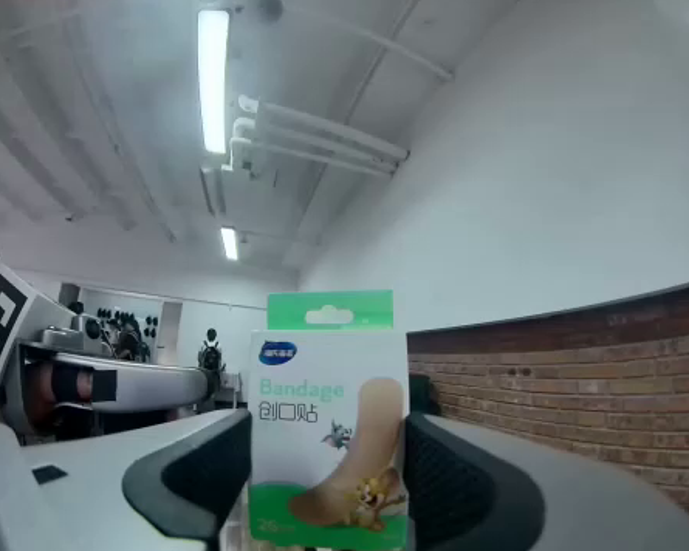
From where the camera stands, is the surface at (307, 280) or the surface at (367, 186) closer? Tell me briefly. Should be the surface at (367, 186).
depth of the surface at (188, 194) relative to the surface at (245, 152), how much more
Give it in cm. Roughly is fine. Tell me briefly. 130 cm, approximately.
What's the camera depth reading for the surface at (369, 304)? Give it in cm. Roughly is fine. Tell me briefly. It's roughly 11 cm from the lens.
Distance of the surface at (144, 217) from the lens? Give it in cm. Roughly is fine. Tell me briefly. It's 374 cm away.
